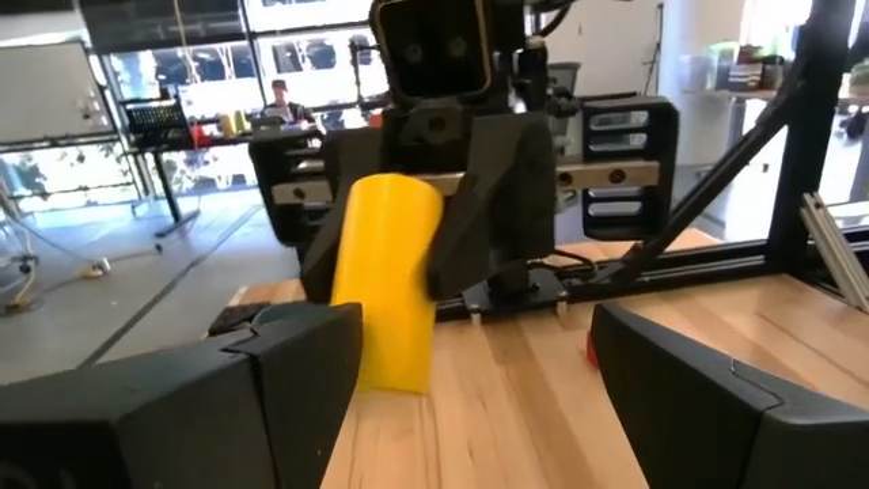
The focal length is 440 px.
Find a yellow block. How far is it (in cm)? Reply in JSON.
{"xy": [394, 203], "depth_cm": 12.2}
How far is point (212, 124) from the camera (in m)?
3.658
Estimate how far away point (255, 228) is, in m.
3.799
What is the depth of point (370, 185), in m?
0.125
